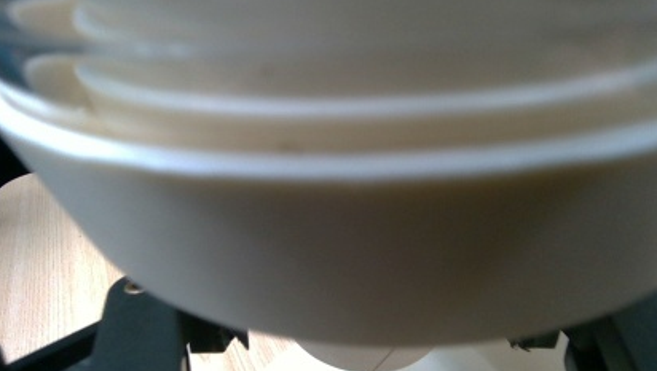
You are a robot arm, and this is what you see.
Input: pixel (67, 282) vs pixel (42, 225), which is further away
Output: Pixel (42, 225) is further.
Input: How far is pixel (35, 268) from pixel (67, 282) in cm? A rough figure will do.
Output: 4 cm
Input: Give me the range from the camera to pixel (35, 268). [cm] A rough figure will do.
Output: 27 cm, roughly.
